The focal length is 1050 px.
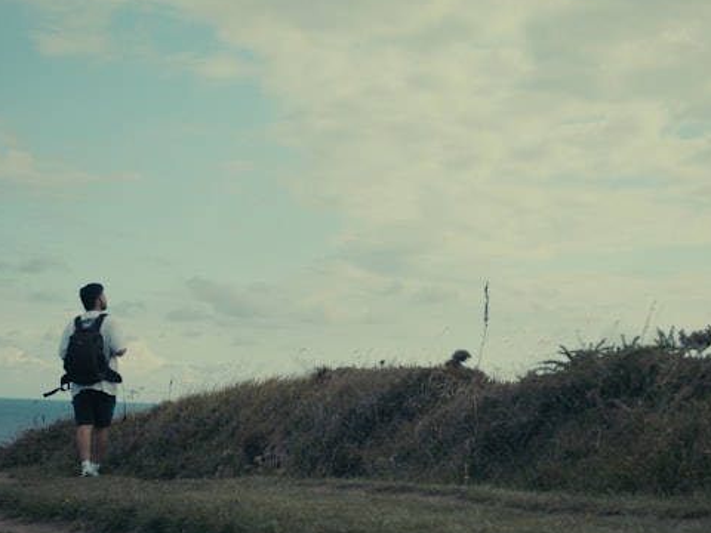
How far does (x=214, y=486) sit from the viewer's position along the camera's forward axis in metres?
13.6

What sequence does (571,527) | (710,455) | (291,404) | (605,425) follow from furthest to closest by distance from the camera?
(291,404) → (605,425) → (710,455) → (571,527)

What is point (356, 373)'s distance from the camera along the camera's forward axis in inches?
731

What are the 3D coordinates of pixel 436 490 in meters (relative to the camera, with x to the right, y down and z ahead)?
(0.85, 2.36, 10.97)

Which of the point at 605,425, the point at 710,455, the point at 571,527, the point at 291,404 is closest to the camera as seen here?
the point at 571,527

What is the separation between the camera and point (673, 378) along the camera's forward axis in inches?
486

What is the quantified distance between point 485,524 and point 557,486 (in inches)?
151

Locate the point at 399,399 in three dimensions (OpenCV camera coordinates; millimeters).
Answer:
(700, 2101, 16565)

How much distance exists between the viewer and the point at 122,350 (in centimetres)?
1516

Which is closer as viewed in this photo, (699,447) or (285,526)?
(285,526)

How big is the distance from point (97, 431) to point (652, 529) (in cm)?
1068

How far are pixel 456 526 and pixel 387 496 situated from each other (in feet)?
9.73

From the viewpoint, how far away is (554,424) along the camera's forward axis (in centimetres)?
1321

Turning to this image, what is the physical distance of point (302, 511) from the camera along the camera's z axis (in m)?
9.49

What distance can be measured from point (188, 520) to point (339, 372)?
9818 mm

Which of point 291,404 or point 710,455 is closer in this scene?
point 710,455

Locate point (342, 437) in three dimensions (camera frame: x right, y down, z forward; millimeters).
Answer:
(-186, 2695, 16550)

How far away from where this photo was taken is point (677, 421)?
438 inches

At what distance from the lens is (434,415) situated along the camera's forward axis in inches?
600

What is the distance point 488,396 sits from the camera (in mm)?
14554

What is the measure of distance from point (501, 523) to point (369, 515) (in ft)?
4.30

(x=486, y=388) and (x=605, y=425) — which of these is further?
(x=486, y=388)

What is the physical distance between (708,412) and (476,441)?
12.2ft
